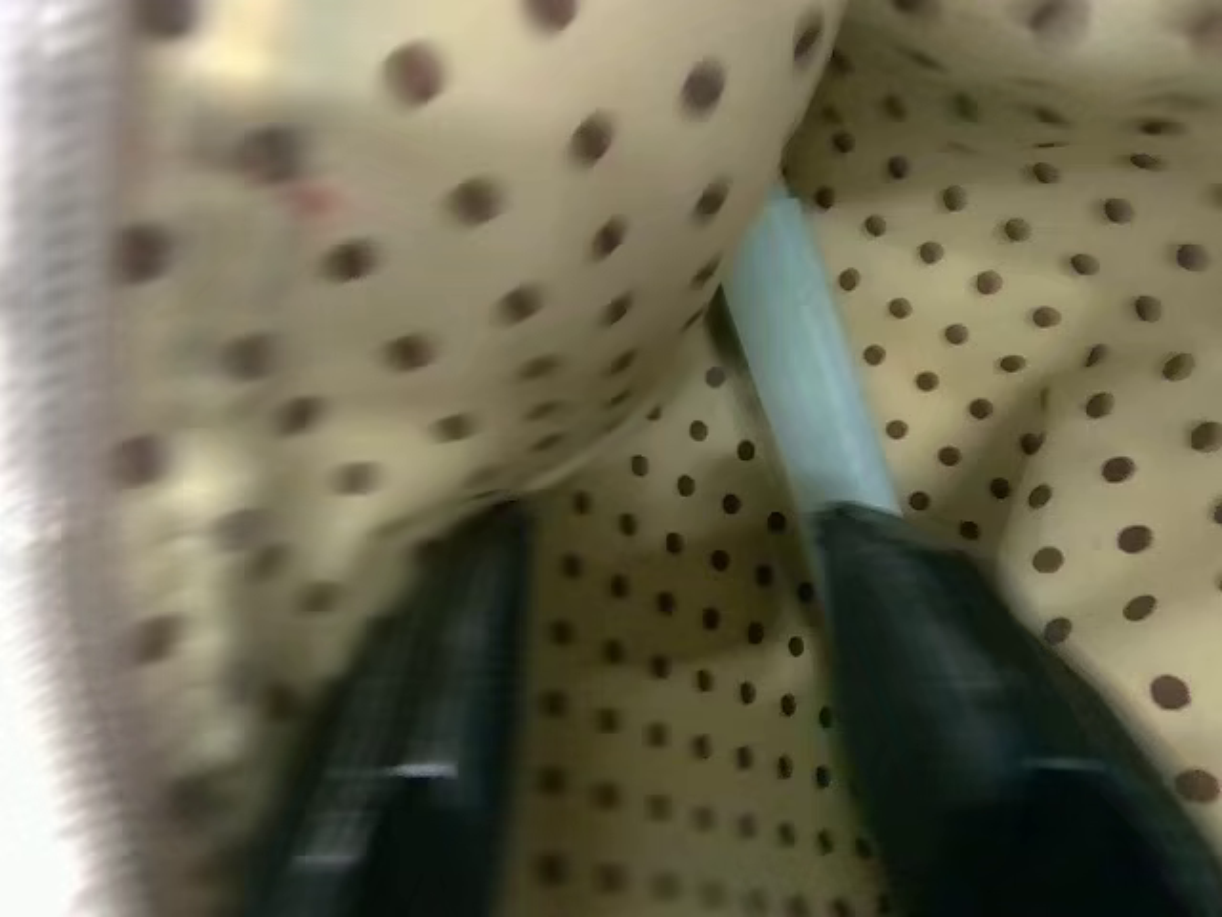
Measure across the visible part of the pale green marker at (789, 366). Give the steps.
True size ≈ 1.4 cm
Opposite edges: (753, 378), (849, 347)
Apparent size = √((849 − 753)² + (378 − 347)²) = 101 px
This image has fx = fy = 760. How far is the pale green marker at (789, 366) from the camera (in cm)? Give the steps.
Distance = focal length × true size ÷ apparent size = 760 × 1.4 ÷ 101 = 10.5 cm
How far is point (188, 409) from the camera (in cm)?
6.4
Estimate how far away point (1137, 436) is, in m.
0.101
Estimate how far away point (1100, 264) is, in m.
0.103
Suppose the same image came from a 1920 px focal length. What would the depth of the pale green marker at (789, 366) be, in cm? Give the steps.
Distance = focal length × true size ÷ apparent size = 1920 × 1.4 ÷ 101 = 26.6 cm
